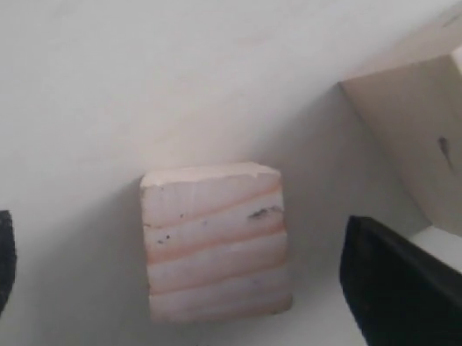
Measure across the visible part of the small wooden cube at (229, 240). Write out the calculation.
Actual span ≈ 4.9 cm
Edges: (146, 248), (285, 236)
Span in pixels = sqrt((285 - 146)^2 + (248 - 236)^2) = 140 px
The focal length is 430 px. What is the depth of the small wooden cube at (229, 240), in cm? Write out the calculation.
Depth = focal length * actual span / span in pixels = 430 * 4.9 / 140 = 15.1 cm
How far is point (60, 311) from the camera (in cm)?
19.7
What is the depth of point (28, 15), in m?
0.20
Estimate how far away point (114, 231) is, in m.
0.20
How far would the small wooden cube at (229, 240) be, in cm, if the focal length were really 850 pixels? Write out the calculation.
Depth = focal length * actual span / span in pixels = 850 * 4.9 / 140 = 29.8 cm
